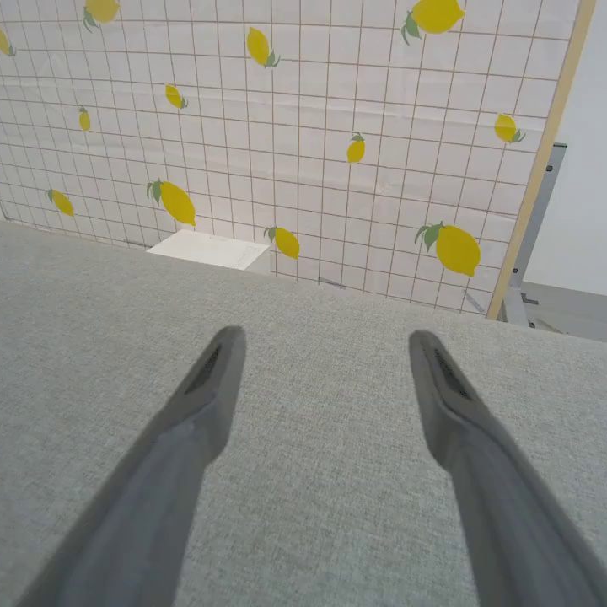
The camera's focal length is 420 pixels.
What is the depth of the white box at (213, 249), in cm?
92.2
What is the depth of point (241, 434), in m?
0.179
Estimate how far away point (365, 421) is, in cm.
19.0
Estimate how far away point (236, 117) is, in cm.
76.4
